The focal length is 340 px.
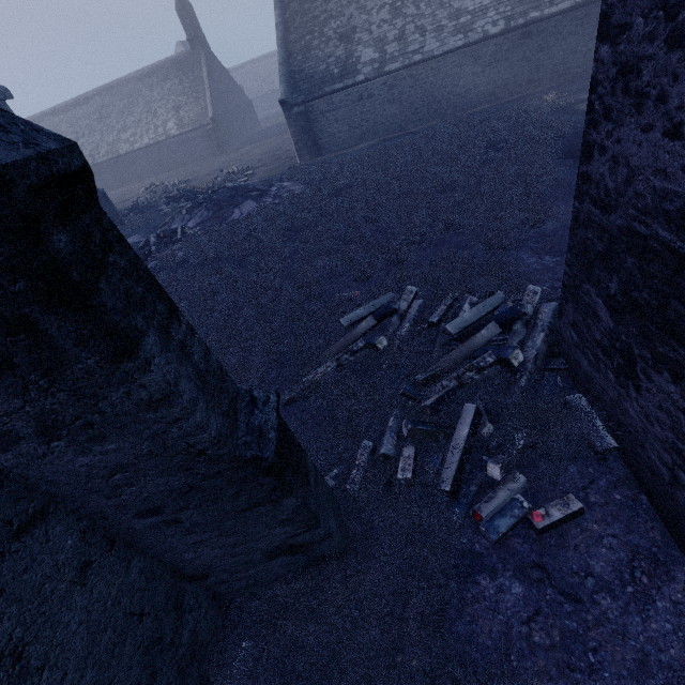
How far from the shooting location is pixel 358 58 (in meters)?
18.3

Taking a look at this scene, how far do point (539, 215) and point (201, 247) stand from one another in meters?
10.7

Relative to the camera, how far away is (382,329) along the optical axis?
6.27 meters

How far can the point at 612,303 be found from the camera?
10.7 feet

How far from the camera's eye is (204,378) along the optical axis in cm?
216

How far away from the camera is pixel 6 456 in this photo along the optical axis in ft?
5.84

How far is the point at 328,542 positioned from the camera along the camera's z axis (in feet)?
10.3

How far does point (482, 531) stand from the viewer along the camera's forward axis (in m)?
3.51

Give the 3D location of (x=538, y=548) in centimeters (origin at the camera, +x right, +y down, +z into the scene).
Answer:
(190, 199, 331)

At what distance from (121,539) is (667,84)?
4.78 meters

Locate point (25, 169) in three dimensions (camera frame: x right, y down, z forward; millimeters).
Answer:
(-1160, -632, 1252)

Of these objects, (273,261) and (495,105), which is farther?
(495,105)

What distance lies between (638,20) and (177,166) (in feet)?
143

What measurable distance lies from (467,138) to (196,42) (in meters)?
36.1

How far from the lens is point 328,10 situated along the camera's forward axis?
62.5 feet

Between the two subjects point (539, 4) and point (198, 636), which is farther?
point (539, 4)

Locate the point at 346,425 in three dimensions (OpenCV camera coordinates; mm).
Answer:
(50, 1098, 4535)

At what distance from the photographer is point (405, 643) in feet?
9.46

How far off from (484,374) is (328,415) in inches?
88.6

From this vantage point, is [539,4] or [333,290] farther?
[539,4]

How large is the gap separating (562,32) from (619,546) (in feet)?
75.3

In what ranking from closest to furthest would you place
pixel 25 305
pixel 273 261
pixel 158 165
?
1. pixel 25 305
2. pixel 273 261
3. pixel 158 165

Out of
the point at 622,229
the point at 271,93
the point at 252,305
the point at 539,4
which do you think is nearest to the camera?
the point at 622,229
